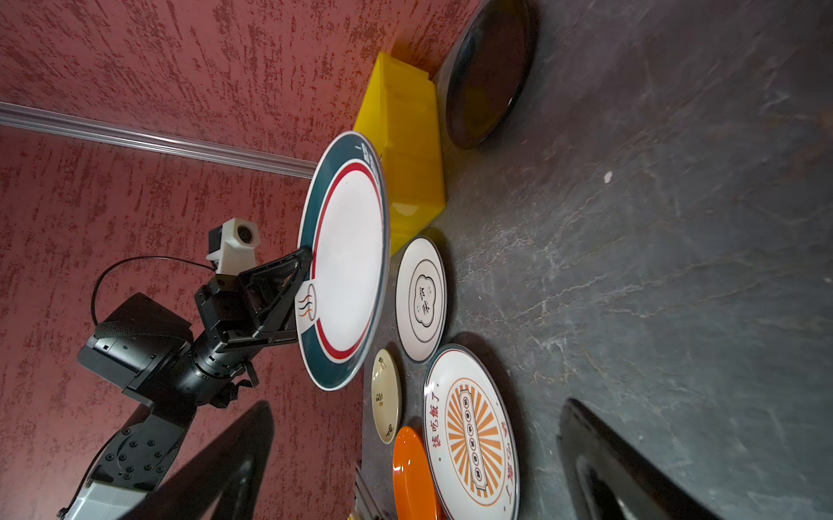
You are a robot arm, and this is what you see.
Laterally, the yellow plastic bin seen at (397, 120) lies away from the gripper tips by 1.4 centimetres to the left.
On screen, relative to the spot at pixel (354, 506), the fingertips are higher.
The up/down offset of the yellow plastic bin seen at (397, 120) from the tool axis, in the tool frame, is 5.9 centimetres up.
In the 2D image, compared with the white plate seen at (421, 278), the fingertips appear lower.
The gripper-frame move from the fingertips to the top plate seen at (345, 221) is 5.2 centimetres to the left, 0.1 centimetres up and 16.6 centimetres forward.
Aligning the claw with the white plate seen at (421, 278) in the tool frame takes 2.0 centimetres to the right and 15.8 centimetres down.
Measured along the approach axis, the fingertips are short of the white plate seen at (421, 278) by 33.9 centimetres.
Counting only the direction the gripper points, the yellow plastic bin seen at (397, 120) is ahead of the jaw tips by 38.1 centimetres.
